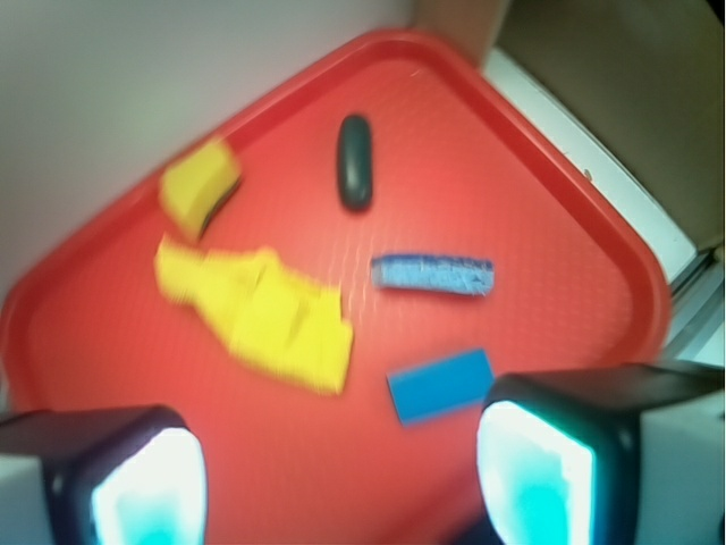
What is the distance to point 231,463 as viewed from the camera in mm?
236

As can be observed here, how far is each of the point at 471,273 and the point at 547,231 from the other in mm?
69

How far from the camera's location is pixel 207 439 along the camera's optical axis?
0.791 ft

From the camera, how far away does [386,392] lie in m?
0.24

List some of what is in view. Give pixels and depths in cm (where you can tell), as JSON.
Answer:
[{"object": "pickle", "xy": [355, 160], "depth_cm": 25.9}, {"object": "tray", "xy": [545, 204], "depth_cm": 25.5}, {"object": "crumpled yellow cloth", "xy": [255, 309]}, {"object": "pitted light-blue sponge", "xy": [432, 275]}, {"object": "smooth blue block", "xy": [440, 384], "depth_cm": 22.7}]

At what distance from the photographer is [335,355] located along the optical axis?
234 millimetres

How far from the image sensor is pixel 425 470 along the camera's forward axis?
0.739 feet

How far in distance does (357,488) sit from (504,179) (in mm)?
228

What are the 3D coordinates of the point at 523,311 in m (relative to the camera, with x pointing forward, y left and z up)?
(0.240, -0.116, -0.022)

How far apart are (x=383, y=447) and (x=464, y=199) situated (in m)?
0.17

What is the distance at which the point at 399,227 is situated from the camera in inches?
10.21

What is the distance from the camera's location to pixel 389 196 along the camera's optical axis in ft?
0.87

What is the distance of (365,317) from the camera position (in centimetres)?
24.8

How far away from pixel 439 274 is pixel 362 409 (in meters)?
0.10

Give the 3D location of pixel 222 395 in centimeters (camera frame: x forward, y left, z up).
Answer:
(24.6, 8.1, -7.8)
